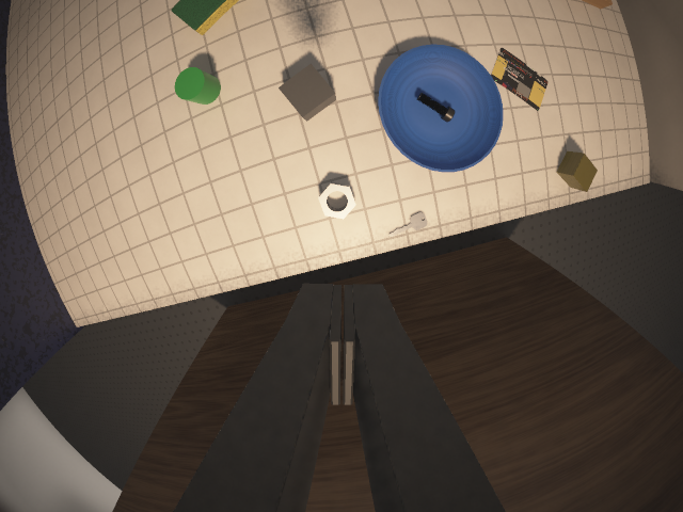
Question: How far apart are the bolt at (437, 107) and the cylinder at (197, 86) in real space, point to point? Use inches.
Answer: Approximately 10.7 inches

Question: How far off is the cylinder at (197, 86) from whoever took this picture? Use inches.
Answer: Approximately 10.1 inches

Question: So is the point at (553, 89) further from the camera than 20 inches, would you say? Reply YES or NO.
Answer: NO

Question: What is the true 3D distance from the key at (413, 223) to the block at (308, 92)? Use inches.
Answer: Approximately 7.9 inches

Question: Given the point at (425, 356) and the card at (519, 79), return the one closer to the camera.
Answer: The card at (519, 79)

Question: What's the distance to the bowl at (448, 89) from the camera position? Use inches.
Answer: Approximately 11.7 inches

Question: Which is nearer in depth, the bolt at (437, 107) or the key at (413, 223)?
Answer: The bolt

